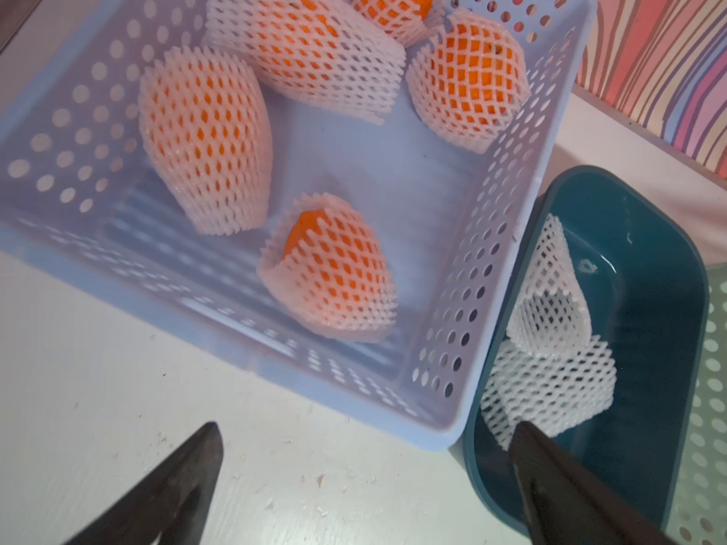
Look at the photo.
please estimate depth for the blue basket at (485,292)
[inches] 7.3 in
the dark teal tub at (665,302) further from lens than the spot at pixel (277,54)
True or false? true
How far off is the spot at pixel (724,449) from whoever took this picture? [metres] 0.236 m
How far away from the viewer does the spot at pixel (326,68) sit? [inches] 8.2 in
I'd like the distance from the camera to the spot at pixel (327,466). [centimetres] 22.0 cm
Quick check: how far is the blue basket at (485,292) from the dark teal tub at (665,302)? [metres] 0.201 m
